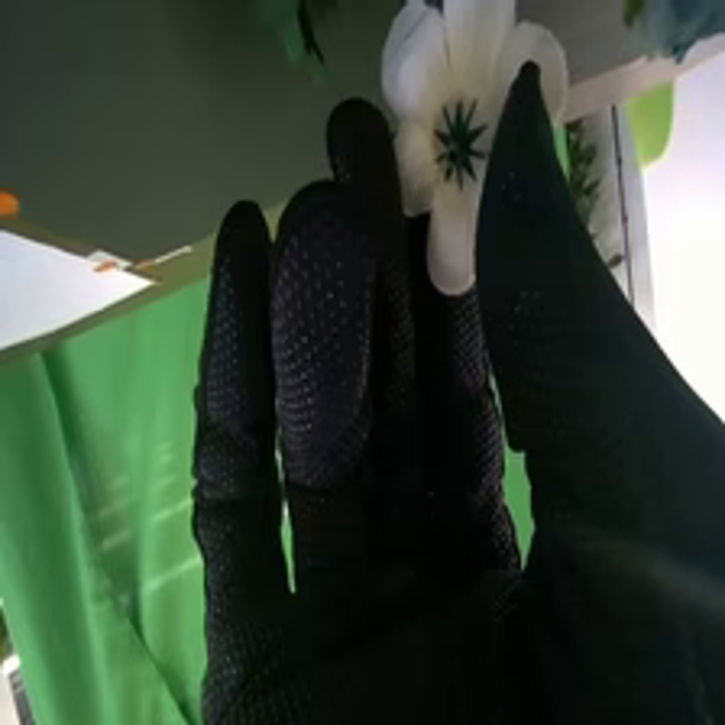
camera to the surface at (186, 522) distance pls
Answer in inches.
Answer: 46.1
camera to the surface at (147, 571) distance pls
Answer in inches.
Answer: 45.8
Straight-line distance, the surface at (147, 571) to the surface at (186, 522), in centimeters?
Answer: 14.9
